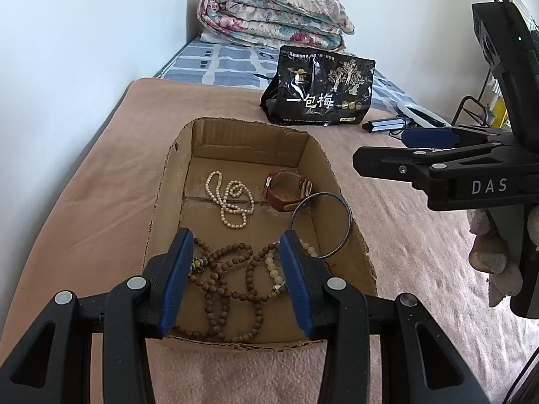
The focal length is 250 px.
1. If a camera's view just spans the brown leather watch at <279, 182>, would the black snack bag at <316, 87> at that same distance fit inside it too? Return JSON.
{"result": "no"}
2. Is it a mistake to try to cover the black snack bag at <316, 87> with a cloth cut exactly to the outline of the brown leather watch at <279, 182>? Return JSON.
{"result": "yes"}
